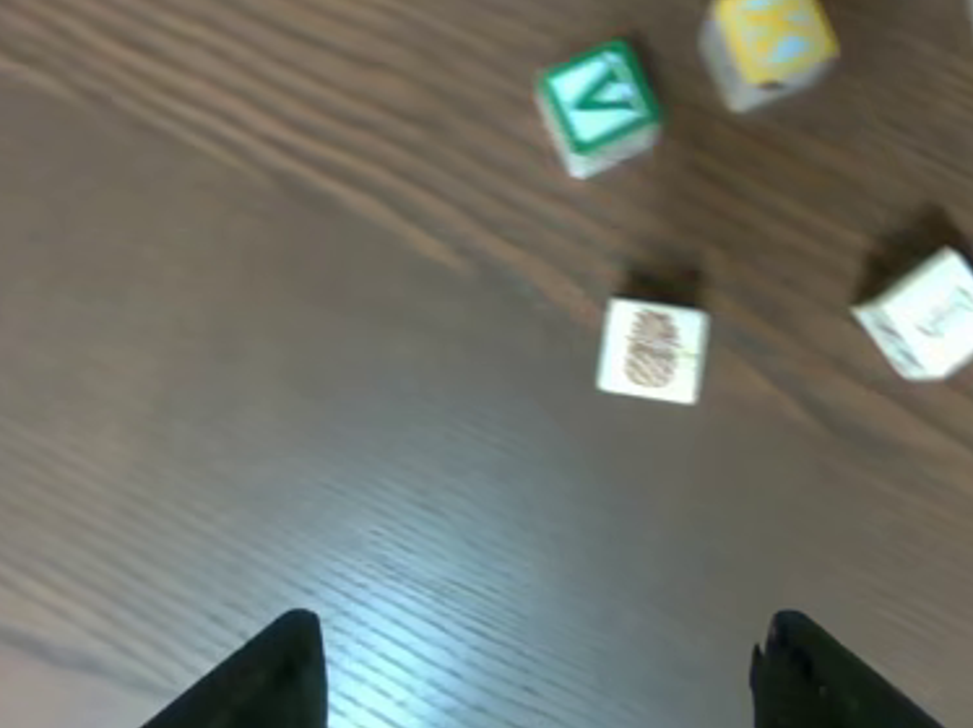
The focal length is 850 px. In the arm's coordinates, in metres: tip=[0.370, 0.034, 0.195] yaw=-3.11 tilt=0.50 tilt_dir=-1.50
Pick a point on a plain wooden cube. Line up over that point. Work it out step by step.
Plain wooden cube: at (651, 354)
Where the gripper would land: (541, 485)
Gap right in the picture ≈ 0.034 m
Gap up in the picture ≈ 0.045 m
Picture right, in the arm's axes = (cos(yaw), sin(yaw)) = (cos(-3.11), sin(-3.11)) = (-1.000, -0.032)
Picture up, in the arm's axes = (-sin(yaw), cos(yaw)) = (0.032, -1.000)
Move = gap right * picture right + gap up * picture up = 0.034 * (-1.000, -0.032) + 0.045 * (0.032, -1.000) = (-0.033, -0.046) m
Target = tip + move = (0.370, 0.034) + (-0.033, -0.046) = (0.337, -0.012) m
Length of the move = sqrt((-0.033)^2 + (-0.046)^2) = 0.057 m
Lined up already (within 0.02 m)? 0.057 >= 0.02, so no
